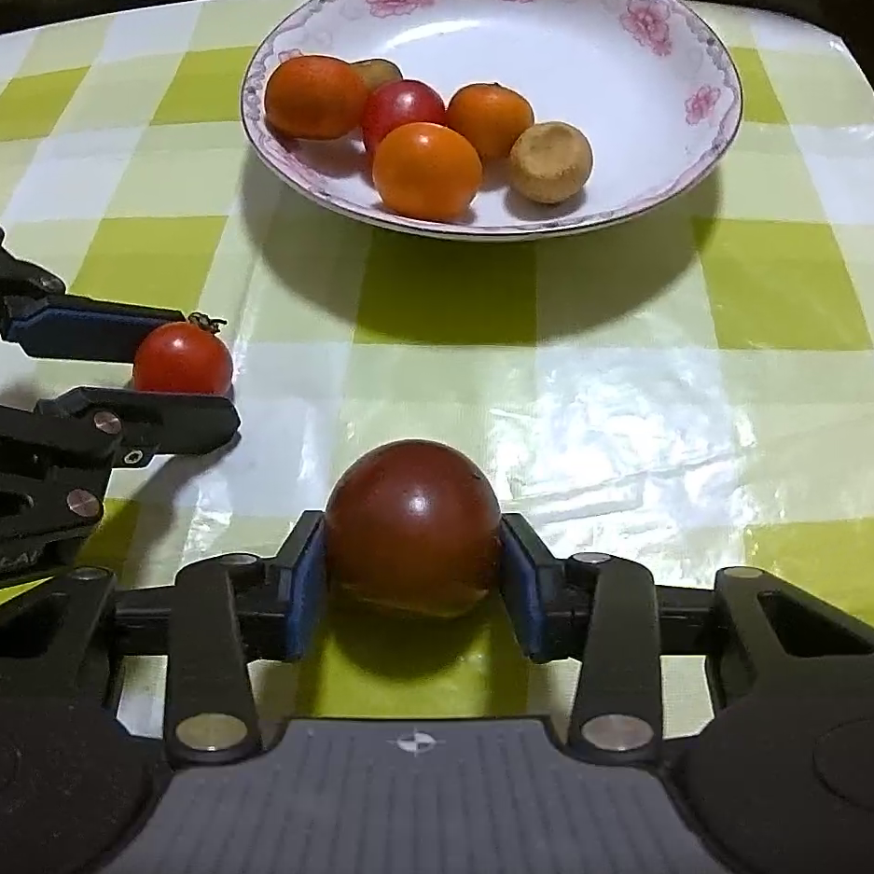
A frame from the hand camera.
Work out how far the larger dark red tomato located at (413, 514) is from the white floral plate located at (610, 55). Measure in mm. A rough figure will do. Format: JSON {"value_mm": 227}
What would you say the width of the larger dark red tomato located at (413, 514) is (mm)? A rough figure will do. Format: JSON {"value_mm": 34}
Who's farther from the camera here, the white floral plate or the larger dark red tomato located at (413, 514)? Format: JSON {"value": "white floral plate"}
